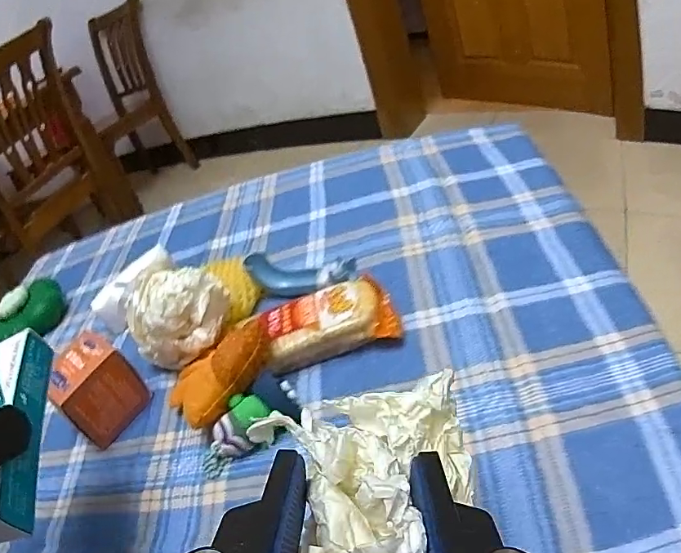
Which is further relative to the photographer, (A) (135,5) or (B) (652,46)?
(A) (135,5)

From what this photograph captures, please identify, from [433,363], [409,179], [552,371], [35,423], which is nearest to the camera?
[35,423]

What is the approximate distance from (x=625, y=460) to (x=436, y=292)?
14.4 centimetres

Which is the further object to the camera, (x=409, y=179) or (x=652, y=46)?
(x=652, y=46)

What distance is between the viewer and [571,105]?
67.99 inches

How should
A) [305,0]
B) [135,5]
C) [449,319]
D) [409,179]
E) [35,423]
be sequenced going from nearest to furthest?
[35,423], [449,319], [409,179], [305,0], [135,5]

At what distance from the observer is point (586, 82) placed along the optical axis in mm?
1625

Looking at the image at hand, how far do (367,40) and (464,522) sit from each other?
1.854m

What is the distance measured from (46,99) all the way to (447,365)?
152.0 centimetres

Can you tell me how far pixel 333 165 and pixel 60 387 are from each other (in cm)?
31.5

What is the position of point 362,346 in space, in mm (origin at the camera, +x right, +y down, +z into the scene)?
(11, 37, 266)

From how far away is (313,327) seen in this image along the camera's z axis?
0.260m

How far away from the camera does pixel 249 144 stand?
2.238 metres

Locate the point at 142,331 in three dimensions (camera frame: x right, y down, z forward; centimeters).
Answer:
(-11.3, 2.9, 27.2)

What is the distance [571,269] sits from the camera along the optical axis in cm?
26.6

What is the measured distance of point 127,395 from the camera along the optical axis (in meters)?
0.270

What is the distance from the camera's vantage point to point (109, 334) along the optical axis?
358mm

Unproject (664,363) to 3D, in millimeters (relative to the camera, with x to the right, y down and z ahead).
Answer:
(150, 36, 197)

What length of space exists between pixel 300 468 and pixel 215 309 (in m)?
0.182

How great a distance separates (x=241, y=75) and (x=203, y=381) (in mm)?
2034

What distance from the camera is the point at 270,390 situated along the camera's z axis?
23.2 centimetres

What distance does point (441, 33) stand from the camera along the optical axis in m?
1.933

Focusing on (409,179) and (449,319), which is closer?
(449,319)
